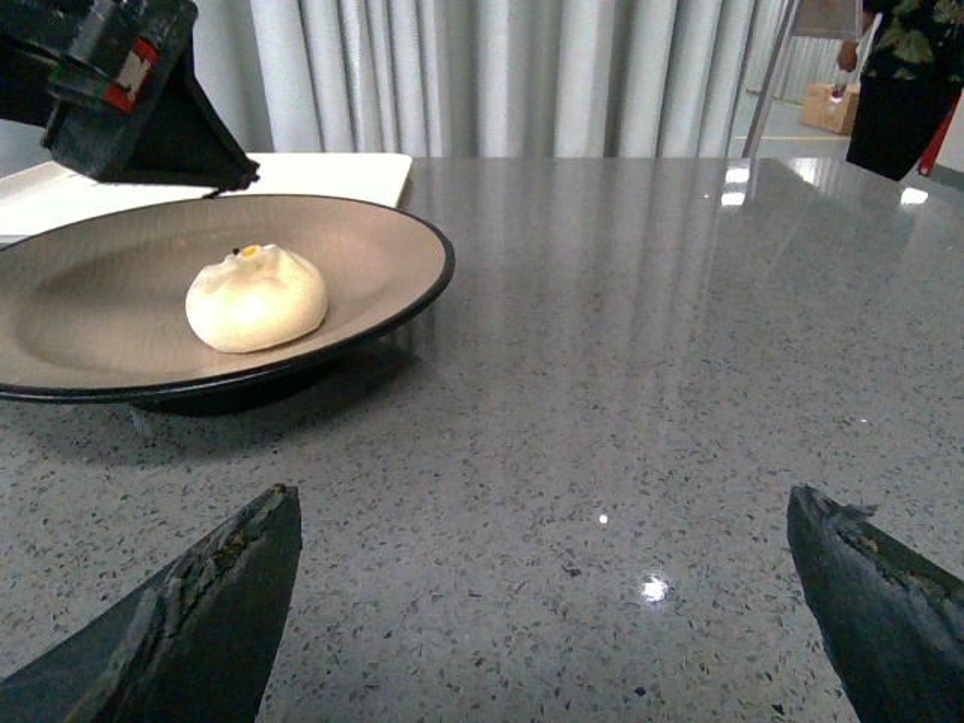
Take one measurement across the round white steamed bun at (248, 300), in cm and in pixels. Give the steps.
Actual span: about 5.8 cm
Endpoints: (190, 322), (319, 275)
Span in pixels = sqrt((319 - 190)^2 + (322 - 275)^2) = 137 px
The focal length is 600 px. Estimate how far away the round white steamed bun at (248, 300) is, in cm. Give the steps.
Depth = focal length * actual span / span in pixels = 600 * 5.8 / 137 = 25.4 cm
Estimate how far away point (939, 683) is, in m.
0.07
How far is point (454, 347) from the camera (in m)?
0.31
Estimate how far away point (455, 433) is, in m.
0.25
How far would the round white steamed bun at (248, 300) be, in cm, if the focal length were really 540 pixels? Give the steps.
Depth = focal length * actual span / span in pixels = 540 * 5.8 / 137 = 22.9 cm
